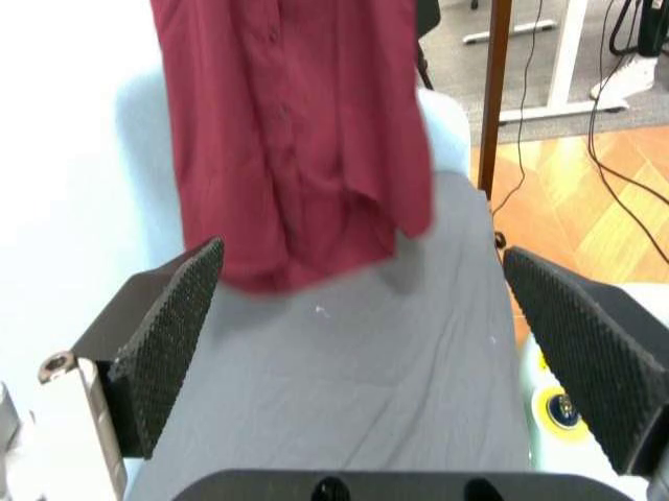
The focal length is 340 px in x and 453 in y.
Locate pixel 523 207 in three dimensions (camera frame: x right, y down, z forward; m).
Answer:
(0.737, -0.124, 1.300)

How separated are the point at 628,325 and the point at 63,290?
0.603 meters

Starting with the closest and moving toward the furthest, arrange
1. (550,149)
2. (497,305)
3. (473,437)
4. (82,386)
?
1. (82,386)
2. (473,437)
3. (497,305)
4. (550,149)

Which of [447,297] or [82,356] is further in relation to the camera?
[447,297]

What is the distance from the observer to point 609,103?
1547 millimetres

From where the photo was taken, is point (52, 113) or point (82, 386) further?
point (52, 113)

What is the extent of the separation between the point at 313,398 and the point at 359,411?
0.074 metres

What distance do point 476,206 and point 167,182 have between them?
62.6 centimetres

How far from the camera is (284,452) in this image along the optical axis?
466 millimetres

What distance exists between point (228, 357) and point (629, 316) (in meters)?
0.609

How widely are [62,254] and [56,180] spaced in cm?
8.1

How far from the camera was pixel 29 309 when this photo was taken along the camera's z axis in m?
0.438

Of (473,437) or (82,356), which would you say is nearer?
(82,356)

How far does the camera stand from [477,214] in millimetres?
680

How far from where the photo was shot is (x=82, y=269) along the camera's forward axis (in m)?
0.506

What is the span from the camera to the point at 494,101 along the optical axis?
95.2 cm

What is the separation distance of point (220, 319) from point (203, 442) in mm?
205

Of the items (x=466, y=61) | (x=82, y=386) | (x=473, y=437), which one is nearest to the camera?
(x=82, y=386)

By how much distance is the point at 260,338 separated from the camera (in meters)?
0.617

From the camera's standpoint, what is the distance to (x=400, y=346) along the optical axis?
52.4cm

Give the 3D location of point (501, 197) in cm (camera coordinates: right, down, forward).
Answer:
(67.8, -15.7, 135.1)

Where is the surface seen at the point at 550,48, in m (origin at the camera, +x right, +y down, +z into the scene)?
(1.265, -0.874, 1.949)

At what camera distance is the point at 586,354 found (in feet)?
0.286
